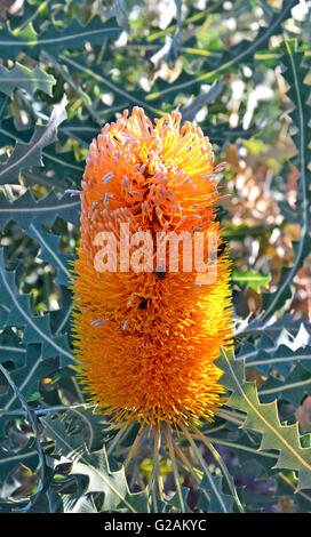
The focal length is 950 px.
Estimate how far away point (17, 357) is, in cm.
53.2
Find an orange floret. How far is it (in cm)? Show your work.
Pixel: (149, 306)
Opposite edges: (142, 110), (153, 423)
Span in pixels = sqrt((153 - 142)^2 + (423 - 110)^2) = 313 px
Real span ≈ 14.6 cm
Depth = focal length * real span / span in pixels = 950 * 14.6 / 313 = 44.3 cm
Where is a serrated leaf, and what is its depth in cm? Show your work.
Pixel: (95, 470)
Opposite edges: (41, 418), (143, 512)
Span in pixels = sqrt((143 - 41)^2 + (512 - 418)^2) = 139 px
Real span ≈ 6.4 cm
Depth = focal length * real span / span in pixels = 950 * 6.4 / 139 = 43.7 cm
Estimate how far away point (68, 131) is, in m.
0.57
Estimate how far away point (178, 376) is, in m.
0.45
